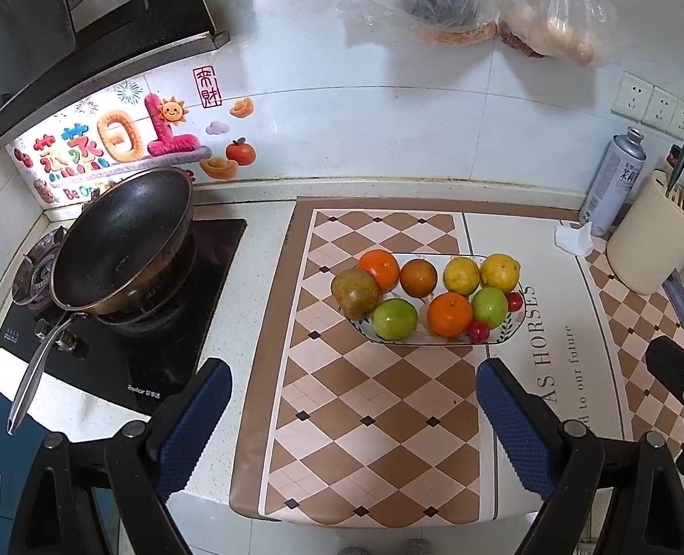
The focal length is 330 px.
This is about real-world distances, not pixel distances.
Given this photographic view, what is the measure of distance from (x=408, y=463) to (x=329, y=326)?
0.224m

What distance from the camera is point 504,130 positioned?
1.584 feet

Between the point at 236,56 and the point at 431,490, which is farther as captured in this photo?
the point at 236,56

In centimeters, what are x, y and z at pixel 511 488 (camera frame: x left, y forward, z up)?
(-21.1, 30.4, -27.0)

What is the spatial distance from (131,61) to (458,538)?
148.7 cm

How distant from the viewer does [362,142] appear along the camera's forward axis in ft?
1.789

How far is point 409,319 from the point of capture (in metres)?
0.411

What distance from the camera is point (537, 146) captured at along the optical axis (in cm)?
49.3

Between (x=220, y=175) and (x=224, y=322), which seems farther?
(x=220, y=175)

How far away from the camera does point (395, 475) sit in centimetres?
33.9

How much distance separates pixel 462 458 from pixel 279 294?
1.188ft

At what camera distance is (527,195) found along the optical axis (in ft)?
1.896

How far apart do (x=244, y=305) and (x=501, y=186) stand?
1.739ft

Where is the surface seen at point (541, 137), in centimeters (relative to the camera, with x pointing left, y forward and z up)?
(-36.7, 47.5, 25.8)

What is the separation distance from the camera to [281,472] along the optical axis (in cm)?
34.9

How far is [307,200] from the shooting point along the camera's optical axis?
645mm

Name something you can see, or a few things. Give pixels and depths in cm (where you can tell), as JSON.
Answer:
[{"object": "patterned oval plate", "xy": [505, 329], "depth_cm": 42.2}, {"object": "black wok", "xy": [125, 240], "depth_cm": 52.7}, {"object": "spray can", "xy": [611, 179], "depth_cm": 43.4}, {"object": "cream utensil holder", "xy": [656, 237]}, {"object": "brownish pear", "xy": [355, 292], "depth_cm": 40.2}]

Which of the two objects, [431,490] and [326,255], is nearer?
[431,490]
